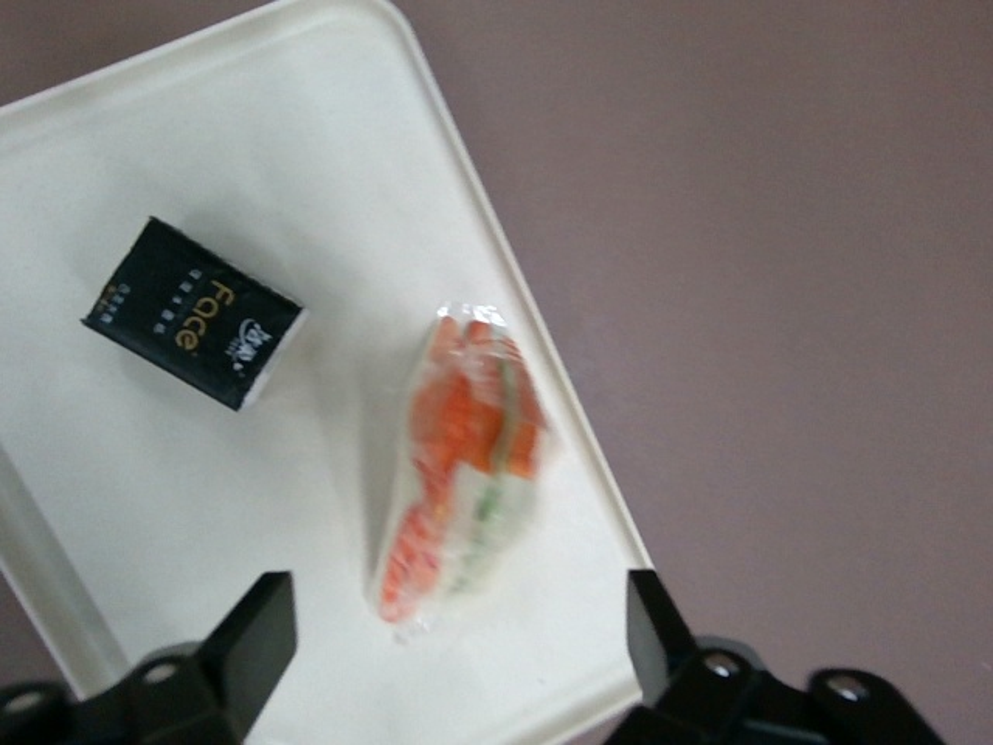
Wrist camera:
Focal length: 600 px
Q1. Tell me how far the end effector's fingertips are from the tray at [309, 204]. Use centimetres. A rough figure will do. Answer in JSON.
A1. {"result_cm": 20}

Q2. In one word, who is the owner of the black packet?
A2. Unknown; the photo cannot show who owns it.

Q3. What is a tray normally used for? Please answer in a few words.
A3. Holding or carrying items.

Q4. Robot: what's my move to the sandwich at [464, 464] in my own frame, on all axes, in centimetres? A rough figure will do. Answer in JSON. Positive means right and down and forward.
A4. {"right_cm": 0, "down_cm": -2, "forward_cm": 5}

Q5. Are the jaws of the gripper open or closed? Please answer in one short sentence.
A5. The jaws of the gripper are open.

